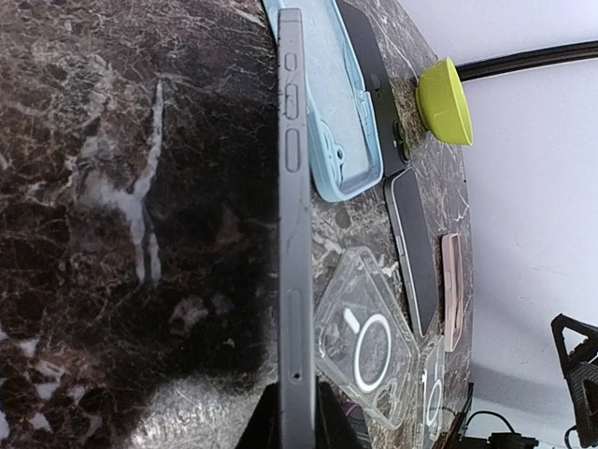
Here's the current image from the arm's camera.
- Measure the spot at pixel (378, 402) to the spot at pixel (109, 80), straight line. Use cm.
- 25 centimetres.
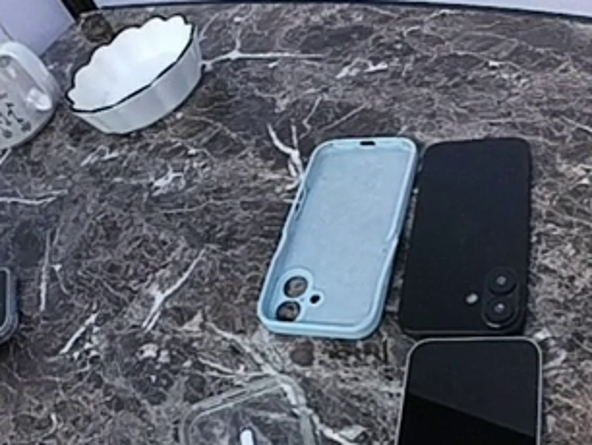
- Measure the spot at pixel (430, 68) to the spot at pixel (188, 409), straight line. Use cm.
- 31 centimetres.
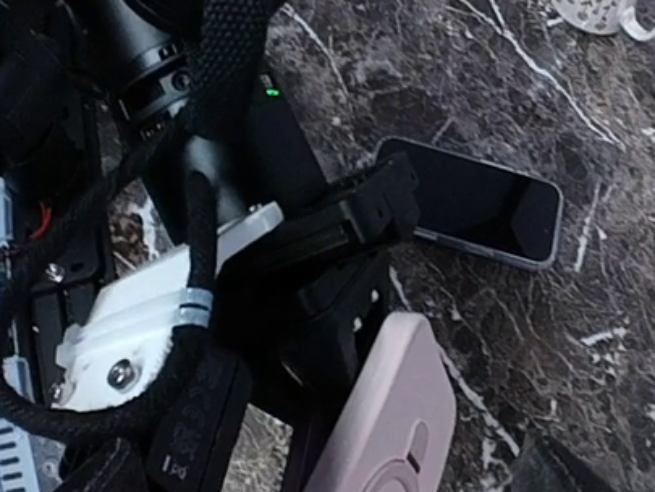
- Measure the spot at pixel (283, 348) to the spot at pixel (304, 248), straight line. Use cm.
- 3 centimetres.
